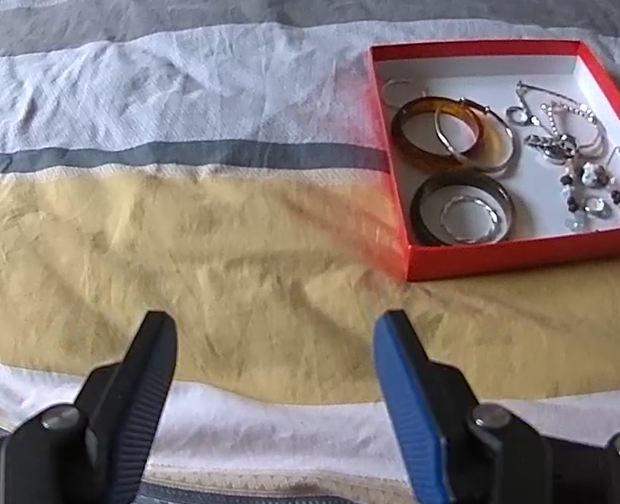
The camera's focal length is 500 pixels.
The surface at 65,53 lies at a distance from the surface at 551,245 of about 528 mm.
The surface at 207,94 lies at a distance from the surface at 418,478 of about 391 mm.
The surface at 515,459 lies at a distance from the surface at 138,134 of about 388 mm.
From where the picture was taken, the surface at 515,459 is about 71 mm away.
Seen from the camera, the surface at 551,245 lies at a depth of 279 mm.
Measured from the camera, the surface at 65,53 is 491 mm away.
